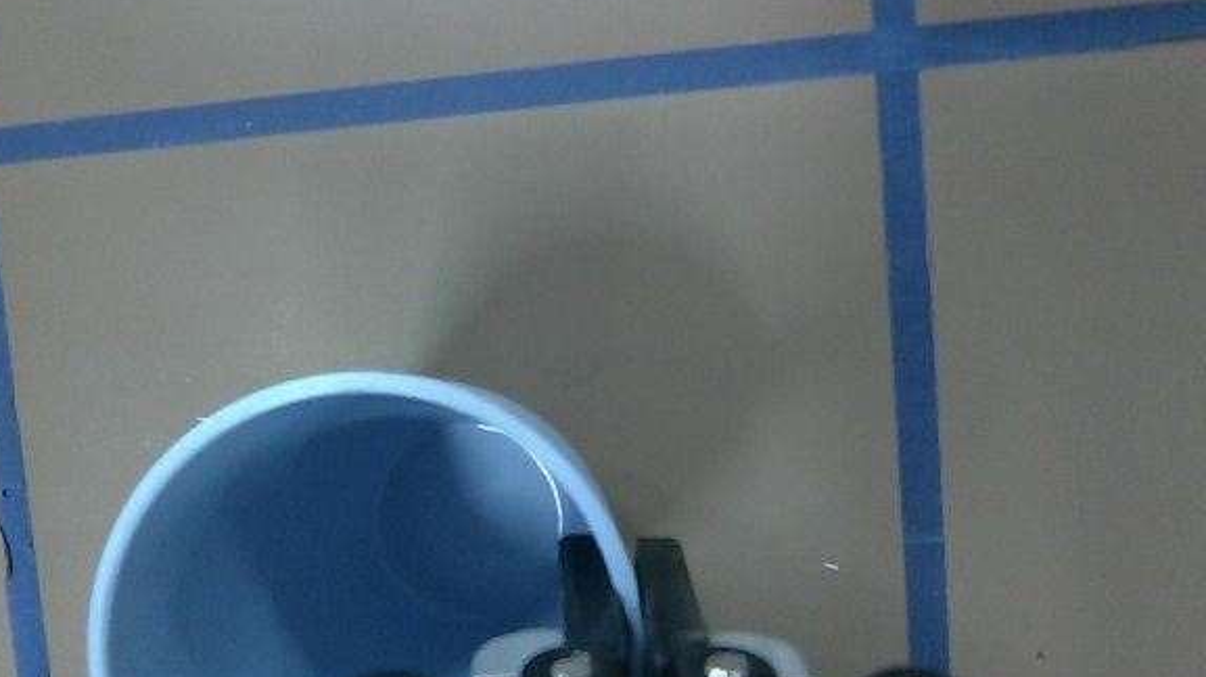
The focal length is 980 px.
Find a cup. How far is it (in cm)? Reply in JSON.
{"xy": [350, 525], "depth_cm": 22.5}
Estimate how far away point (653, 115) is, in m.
0.233
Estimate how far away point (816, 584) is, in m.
0.239
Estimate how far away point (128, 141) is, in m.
0.250
